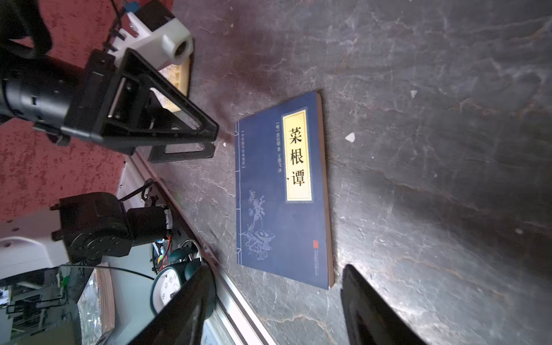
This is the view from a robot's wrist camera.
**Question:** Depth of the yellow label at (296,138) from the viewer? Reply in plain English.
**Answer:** Roughly 21.9 cm from the viewpoint.

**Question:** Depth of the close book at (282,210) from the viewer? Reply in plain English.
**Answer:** Roughly 22.5 cm from the viewpoint.

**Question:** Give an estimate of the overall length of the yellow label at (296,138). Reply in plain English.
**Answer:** Somewhere around 9.2 cm.

